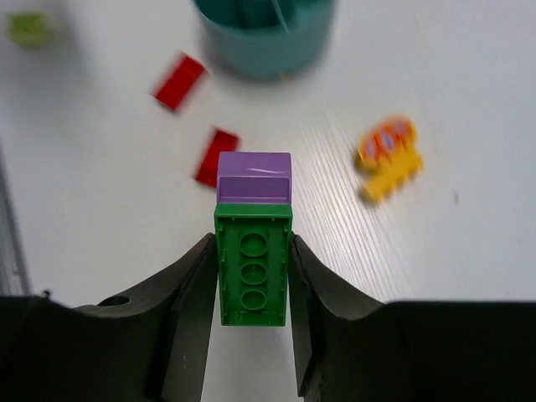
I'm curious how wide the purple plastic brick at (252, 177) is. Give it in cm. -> I'd put it at 3.1 cm.
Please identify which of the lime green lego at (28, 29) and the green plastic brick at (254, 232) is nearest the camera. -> The green plastic brick, I think.
